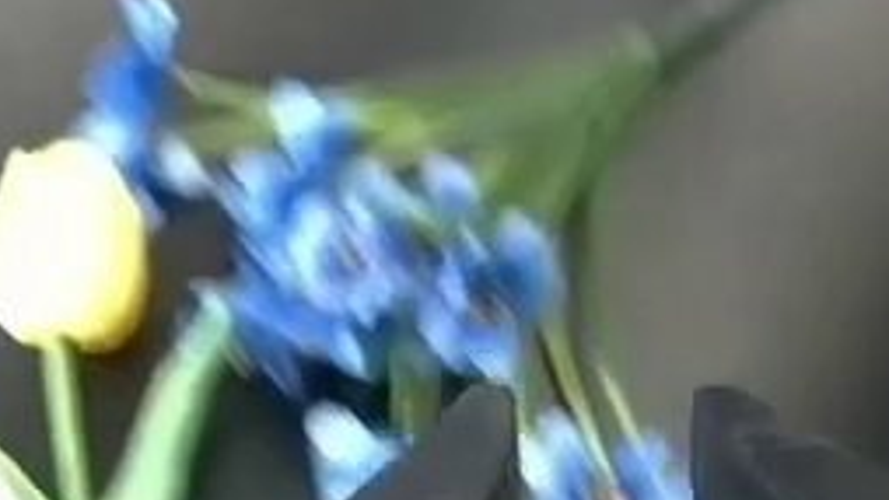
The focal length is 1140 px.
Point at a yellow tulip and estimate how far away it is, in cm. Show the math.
Position in the image: (61, 243)
Opposite edges: (63, 141), (63, 340)
Size in the image = 340 − 141 = 199 px
Actual size ≈ 4.9 cm
Depth = focal length × actual size / size in the image = 1140 × 4.9 / 199 = 28.1 cm
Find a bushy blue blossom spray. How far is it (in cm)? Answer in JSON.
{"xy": [376, 243], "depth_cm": 25.7}
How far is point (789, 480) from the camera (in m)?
0.083
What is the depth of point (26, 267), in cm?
26.8
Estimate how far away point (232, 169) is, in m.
0.319
